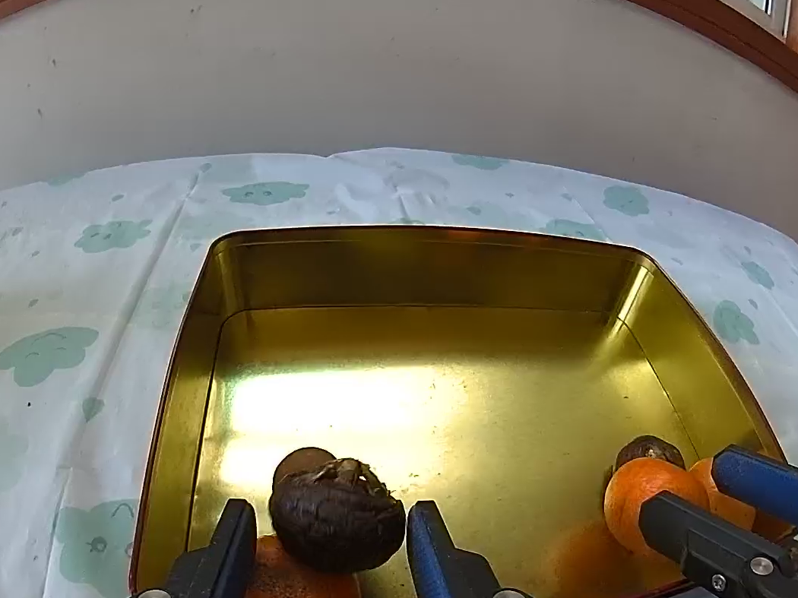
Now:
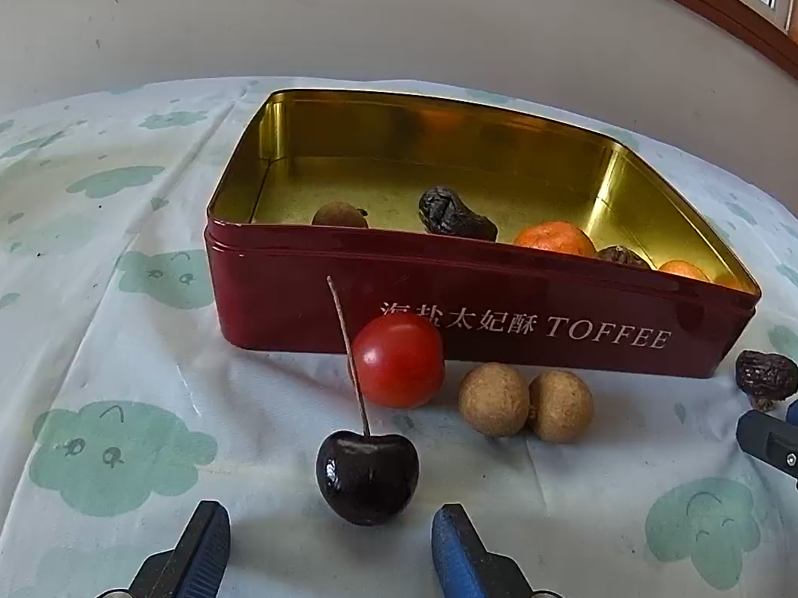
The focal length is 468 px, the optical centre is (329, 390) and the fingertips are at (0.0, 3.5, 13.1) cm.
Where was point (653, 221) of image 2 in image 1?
[677, 353]
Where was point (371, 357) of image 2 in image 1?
out of view
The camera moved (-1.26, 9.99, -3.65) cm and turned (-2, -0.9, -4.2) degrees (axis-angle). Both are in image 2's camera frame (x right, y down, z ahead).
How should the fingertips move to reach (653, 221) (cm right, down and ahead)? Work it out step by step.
Same point in image 1: (677, 353)
Lens distortion: too large to triangulate
Estimated depth ≈ 22.0 cm
Right of the camera ≈ 19.6 cm
Down from the camera ≈ -10.2 cm
Offset = (right, down, depth) - fingertips = (19.6, -10.2, 22.0) - (0.0, 3.5, 13.1) = (19.6, -13.7, 8.9) cm
Is that point where the fingertips would close? no
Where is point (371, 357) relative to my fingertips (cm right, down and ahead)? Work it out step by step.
Same point in image 1: out of view, so can't triangulate
Estimated depth ≈ 14.1 cm
Right of the camera = (x - centre x) · depth / focal length = (371 - 329) · 14.1 / 468 = 1.3 cm
Down from the camera = (y - centre y) · depth / focal length = (357 - 390) · 14.1 / 468 = -1.0 cm
Offset = (right, down, depth) - fingertips = (1.3, -1.0, 14.1) - (0.0, 3.5, 13.1) = (1.3, -4.5, 1.0) cm
Is that point where the fingertips would close? no
